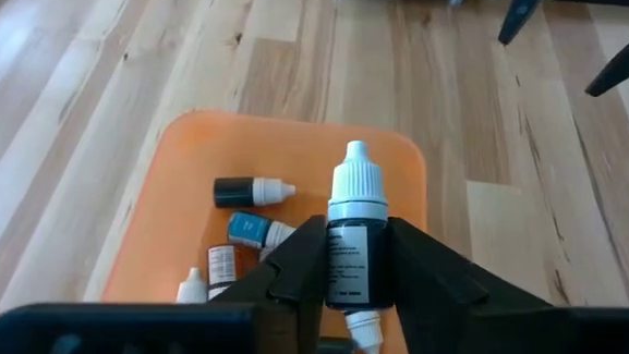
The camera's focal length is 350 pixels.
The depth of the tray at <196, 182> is 0.234 m.
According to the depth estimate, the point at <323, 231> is 0.093 m from the camera.
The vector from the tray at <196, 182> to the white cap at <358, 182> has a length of 0.161 m.
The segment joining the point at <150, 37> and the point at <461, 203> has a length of 0.274 m.
